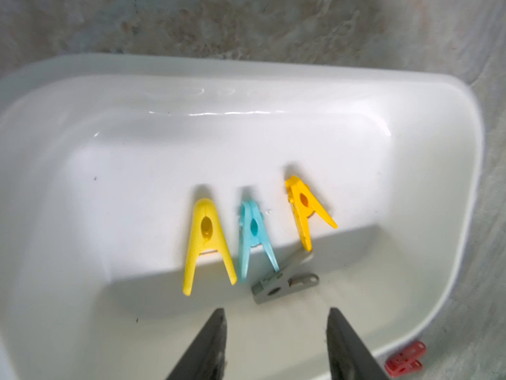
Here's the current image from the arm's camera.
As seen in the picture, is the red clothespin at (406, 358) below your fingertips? Yes.
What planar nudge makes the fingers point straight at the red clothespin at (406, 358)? That's 6.1 in to the right and 8.5 in down.
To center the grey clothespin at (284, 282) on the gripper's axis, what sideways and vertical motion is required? The sideways and vertical offset from the gripper's axis to the grey clothespin at (284, 282) is 0.2 in to the right and 2.6 in down.
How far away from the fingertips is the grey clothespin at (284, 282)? The gap is 4.0 in.
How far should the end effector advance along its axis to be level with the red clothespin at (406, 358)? I'd say 4.1 in.
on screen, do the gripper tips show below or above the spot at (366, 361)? In the picture, the gripper tips are above the spot at (366, 361).
